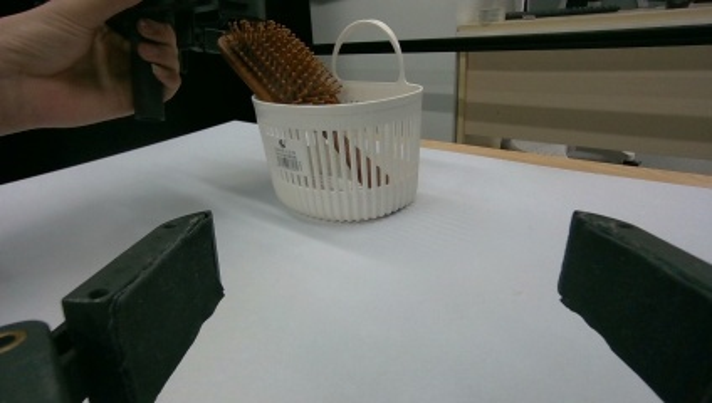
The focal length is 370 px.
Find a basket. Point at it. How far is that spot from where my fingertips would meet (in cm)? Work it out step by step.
Where the fingertips would meet: at (384, 222), depth ≈ 11.2 cm
Basket: at (341, 148), depth ≈ 28.2 cm
Forward = object depth − fingertip depth = 28.2 − 11.2 = 17.0 cm
Right of the fingertips ≈ -1.9 cm
Down from the fingertips ≈ -4.7 cm
Straight-line distance = √(forward² + right² + down²) = √(17.0² + (-1.9)² + (-4.7)²) = 17.7 cm
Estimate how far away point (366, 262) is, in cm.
25.9
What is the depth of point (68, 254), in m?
0.299
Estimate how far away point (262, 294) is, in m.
0.236
